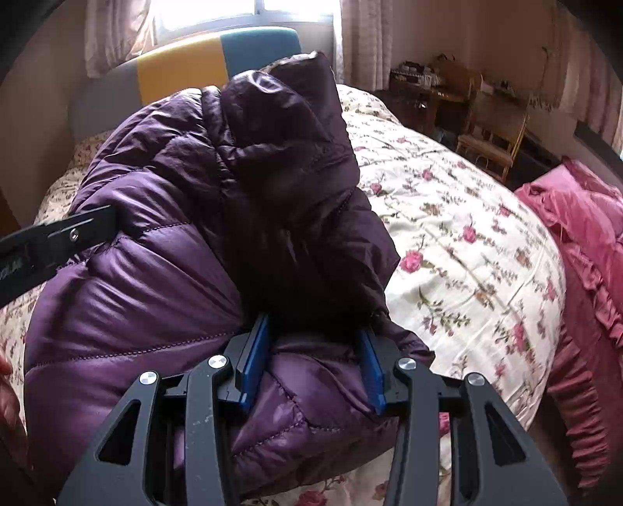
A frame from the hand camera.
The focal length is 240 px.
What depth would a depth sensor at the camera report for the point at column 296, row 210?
Roughly 10.7 centimetres
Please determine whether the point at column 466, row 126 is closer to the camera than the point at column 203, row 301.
No
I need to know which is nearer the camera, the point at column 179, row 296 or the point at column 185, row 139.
The point at column 179, row 296
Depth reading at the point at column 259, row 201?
Roughly 10.8 centimetres
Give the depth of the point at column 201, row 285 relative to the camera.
Roughly 10.2 centimetres
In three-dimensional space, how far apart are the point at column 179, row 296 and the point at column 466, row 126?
Roughly 168.8 centimetres
